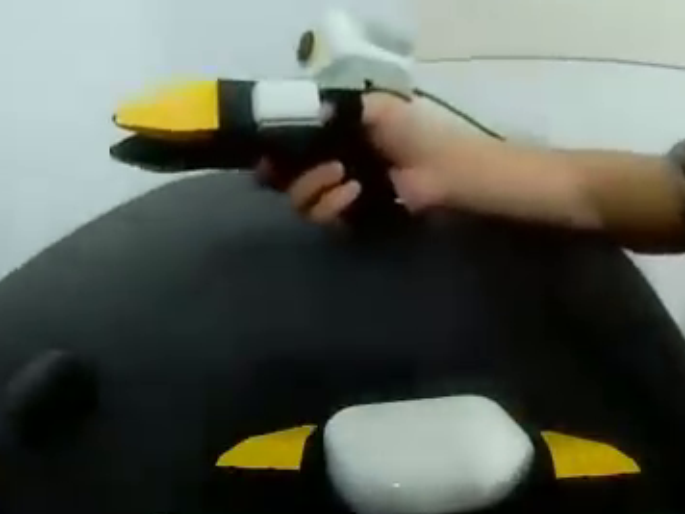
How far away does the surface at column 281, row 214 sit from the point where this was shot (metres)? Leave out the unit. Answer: 0.418
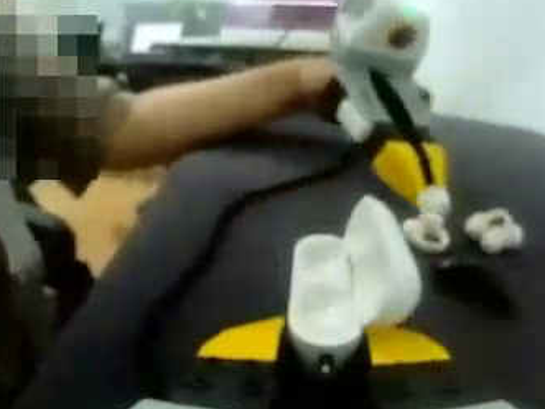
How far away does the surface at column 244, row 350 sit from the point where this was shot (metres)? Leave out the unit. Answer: 0.091
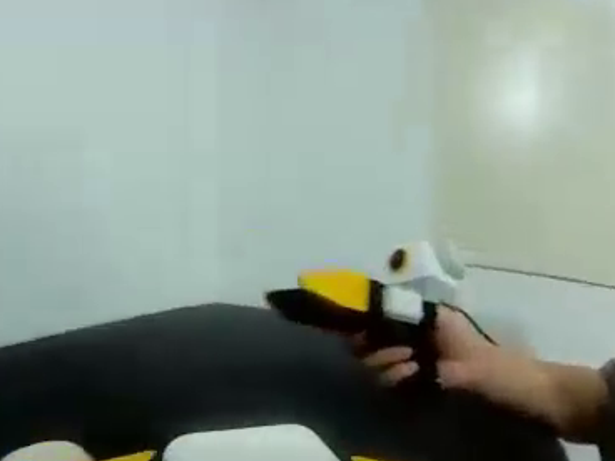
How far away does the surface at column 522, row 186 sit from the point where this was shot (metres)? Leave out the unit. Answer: 0.643
